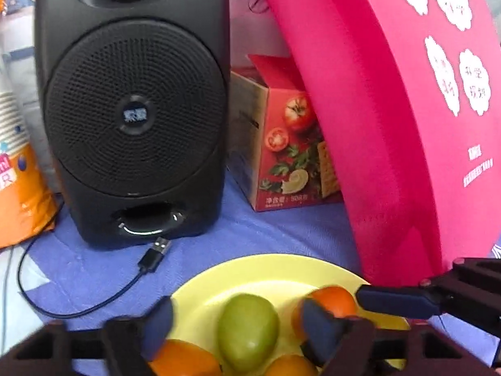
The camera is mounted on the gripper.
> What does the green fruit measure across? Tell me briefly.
For the green fruit, the width is 1.5 in.
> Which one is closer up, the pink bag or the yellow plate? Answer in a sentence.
Measured from the camera, the closer of the pink bag and the yellow plate is the pink bag.
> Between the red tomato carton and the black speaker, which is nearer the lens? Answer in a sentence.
Of the black speaker and the red tomato carton, nearest the camera position is the black speaker.
